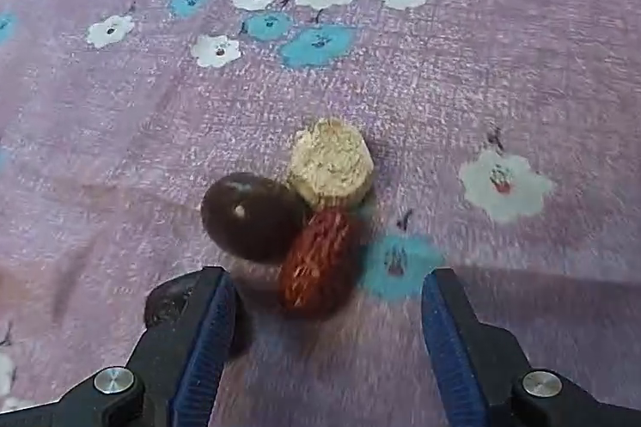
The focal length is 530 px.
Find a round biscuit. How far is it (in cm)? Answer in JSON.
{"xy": [332, 163], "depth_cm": 14.1}
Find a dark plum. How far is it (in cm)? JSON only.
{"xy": [254, 217], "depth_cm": 13.4}
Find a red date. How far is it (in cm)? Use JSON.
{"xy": [319, 260], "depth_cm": 12.7}
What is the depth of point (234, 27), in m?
0.210
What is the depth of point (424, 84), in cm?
17.3
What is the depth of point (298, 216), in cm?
13.7
